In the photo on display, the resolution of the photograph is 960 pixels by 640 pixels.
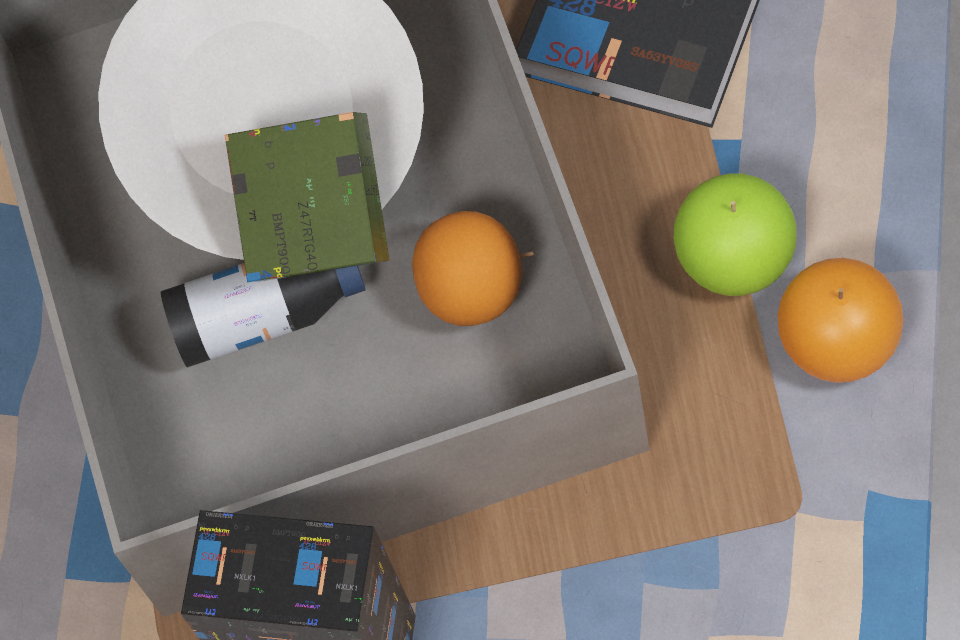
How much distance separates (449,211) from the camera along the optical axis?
1631 millimetres

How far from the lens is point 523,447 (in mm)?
1493

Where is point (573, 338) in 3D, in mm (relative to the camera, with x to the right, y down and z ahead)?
(56, 11, 1589)

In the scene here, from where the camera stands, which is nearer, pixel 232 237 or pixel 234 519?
pixel 234 519

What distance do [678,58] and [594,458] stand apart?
0.261 meters

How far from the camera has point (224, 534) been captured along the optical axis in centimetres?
139.4

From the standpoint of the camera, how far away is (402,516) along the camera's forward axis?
1.529m

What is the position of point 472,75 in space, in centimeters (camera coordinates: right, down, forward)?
(-0.5, -15.3, 166.6)

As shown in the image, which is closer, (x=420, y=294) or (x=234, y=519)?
(x=234, y=519)

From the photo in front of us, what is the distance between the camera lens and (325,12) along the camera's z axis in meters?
1.576

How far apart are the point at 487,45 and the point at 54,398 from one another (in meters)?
0.348

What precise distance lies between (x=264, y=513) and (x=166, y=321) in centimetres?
20.8

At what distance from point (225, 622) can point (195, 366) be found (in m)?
0.263

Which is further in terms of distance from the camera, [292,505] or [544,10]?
[544,10]

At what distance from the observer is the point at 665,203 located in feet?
5.315

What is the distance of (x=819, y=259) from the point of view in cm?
159.6

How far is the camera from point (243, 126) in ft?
5.142
